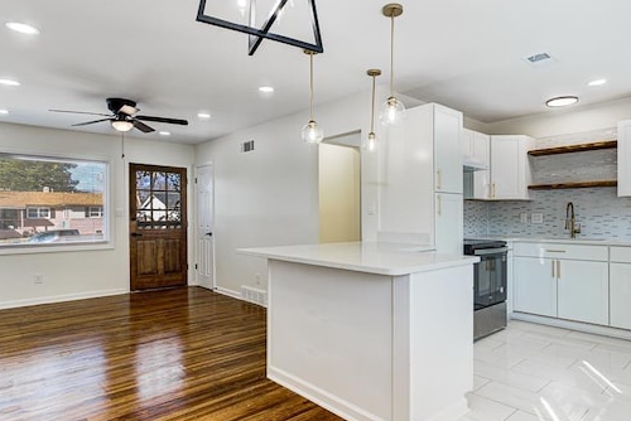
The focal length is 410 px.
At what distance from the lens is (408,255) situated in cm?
253

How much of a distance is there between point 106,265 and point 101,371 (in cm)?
348

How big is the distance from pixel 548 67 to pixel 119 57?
3459 millimetres

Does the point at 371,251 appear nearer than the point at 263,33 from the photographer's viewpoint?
No

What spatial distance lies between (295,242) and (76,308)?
306 centimetres

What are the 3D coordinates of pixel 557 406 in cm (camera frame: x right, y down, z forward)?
(149, 121, 234)

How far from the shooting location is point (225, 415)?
2.44m

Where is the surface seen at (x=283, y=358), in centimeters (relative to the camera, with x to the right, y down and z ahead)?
(-22, 105, 287)

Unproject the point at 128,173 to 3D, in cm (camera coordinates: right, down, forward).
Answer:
(-288, -57, 657)

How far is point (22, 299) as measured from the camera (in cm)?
570

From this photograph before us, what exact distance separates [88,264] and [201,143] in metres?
2.50

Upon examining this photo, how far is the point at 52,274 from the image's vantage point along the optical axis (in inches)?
232

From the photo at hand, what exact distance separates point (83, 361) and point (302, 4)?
3.23 meters

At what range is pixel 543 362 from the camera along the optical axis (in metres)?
3.07

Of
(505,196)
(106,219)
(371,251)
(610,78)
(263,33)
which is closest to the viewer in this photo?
(263,33)

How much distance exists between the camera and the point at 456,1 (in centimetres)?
233

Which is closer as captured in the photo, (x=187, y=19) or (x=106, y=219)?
(x=187, y=19)

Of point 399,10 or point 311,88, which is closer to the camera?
point 399,10

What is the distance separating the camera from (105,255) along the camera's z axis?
6.34m

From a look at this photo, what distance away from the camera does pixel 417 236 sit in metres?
3.60

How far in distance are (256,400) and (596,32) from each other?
3.34 metres

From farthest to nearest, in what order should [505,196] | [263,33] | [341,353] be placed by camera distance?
[505,196]
[341,353]
[263,33]

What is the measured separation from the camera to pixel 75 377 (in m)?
3.12
